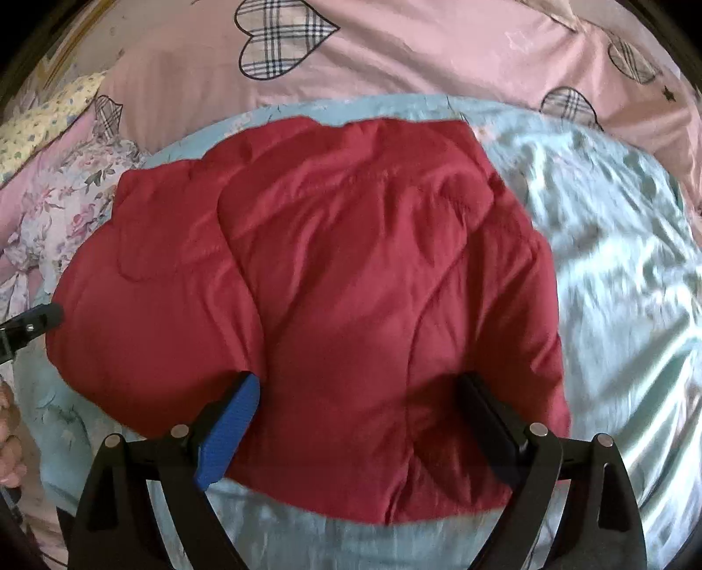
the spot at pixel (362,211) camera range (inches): 5
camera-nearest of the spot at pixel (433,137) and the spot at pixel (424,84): spot at pixel (433,137)
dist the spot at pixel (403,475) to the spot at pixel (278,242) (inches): 5
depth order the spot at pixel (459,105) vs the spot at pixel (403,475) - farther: spot at pixel (459,105)
